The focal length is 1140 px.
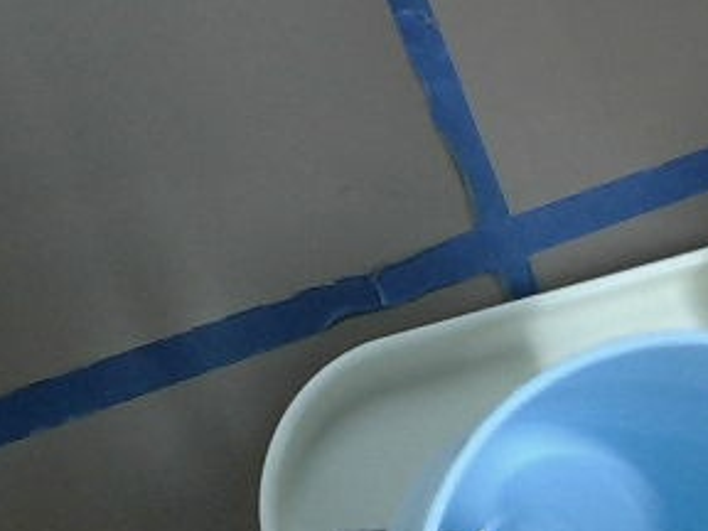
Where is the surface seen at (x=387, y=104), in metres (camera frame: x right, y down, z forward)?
(0.008, -0.037, 0.262)

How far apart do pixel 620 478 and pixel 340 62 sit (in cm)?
11.1

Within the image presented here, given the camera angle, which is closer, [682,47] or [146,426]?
[146,426]

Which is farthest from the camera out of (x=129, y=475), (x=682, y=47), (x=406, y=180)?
(x=682, y=47)

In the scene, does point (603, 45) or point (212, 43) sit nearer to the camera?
point (212, 43)

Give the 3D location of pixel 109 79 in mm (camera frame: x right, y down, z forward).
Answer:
(-54, -41, 247)

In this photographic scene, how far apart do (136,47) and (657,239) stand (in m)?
0.13

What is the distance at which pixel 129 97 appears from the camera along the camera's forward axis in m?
0.25

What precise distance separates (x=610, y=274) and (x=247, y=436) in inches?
3.67

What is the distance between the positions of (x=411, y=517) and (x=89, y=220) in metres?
0.10

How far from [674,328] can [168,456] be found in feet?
0.39

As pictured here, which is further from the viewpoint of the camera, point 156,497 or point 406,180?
point 406,180

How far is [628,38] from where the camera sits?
0.915ft

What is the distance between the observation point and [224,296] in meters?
0.25

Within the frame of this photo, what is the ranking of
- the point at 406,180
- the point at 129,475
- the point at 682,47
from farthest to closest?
the point at 682,47 → the point at 406,180 → the point at 129,475

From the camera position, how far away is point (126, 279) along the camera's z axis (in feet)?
0.79

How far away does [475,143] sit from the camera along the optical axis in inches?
10.46

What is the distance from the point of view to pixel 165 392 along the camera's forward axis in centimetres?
24.1

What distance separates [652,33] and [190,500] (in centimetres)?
15.7

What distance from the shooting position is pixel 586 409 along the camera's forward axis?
0.647 feet

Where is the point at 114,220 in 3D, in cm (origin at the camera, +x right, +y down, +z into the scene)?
(-5.2, -1.0, 24.3)

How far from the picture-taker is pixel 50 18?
245 millimetres

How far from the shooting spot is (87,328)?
0.24 metres
